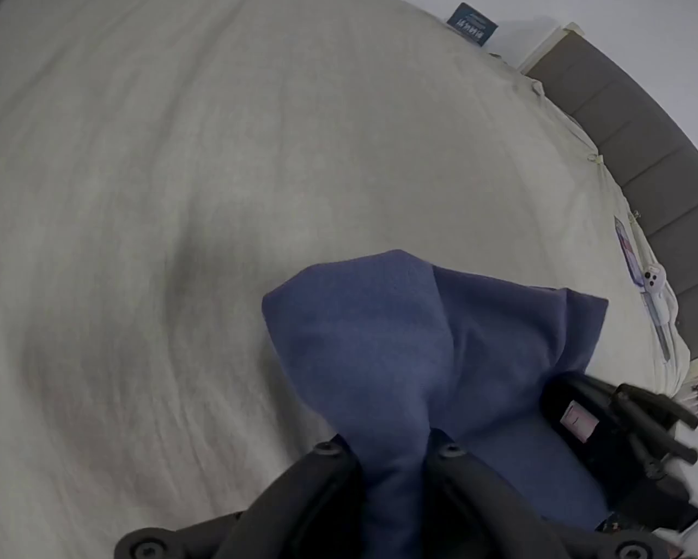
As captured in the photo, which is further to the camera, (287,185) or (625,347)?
(625,347)

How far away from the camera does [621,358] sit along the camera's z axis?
267mm

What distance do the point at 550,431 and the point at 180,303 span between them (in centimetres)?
20.6

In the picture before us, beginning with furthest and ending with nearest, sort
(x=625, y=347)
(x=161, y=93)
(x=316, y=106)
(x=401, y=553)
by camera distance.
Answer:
(x=625, y=347), (x=316, y=106), (x=161, y=93), (x=401, y=553)

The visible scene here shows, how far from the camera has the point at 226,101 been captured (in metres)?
0.181

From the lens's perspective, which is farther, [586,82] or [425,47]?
[586,82]

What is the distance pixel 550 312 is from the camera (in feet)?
0.453

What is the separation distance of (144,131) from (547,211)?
0.406 meters

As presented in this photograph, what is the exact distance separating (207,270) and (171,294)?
0.064 ft

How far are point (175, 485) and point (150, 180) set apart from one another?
139 mm

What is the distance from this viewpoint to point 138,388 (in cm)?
9.8

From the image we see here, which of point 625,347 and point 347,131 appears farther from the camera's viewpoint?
point 625,347

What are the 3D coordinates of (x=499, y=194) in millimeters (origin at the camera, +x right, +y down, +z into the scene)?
(150, -88, 280)

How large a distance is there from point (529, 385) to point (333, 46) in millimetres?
371

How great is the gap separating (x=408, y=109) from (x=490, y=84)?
0.389 meters

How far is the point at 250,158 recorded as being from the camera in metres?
0.168

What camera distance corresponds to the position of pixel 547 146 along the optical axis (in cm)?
46.0

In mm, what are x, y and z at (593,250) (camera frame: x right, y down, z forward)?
(353, -48, 354)

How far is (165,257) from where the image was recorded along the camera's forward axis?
125 mm

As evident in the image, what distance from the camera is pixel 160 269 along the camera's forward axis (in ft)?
0.398

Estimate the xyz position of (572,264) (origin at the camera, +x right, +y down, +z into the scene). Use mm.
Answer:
(261, -22, 297)

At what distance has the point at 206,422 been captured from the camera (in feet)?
0.340

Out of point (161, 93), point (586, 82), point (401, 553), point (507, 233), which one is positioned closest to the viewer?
point (401, 553)
